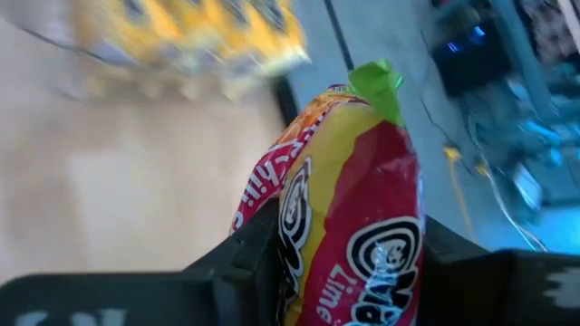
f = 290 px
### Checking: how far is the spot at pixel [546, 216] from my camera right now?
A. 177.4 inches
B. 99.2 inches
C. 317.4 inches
B

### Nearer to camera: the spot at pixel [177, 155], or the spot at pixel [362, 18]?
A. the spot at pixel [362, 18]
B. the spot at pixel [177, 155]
B

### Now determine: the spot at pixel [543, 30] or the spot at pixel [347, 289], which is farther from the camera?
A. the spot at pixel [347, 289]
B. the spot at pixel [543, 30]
B

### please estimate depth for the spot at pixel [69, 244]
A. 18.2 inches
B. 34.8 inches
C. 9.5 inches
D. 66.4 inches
C

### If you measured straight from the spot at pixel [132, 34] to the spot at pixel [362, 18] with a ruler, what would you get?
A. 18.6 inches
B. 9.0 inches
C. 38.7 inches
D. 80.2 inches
D

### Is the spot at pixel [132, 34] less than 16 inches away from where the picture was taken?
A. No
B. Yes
B

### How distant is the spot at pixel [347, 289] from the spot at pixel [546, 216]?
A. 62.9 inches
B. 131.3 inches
B

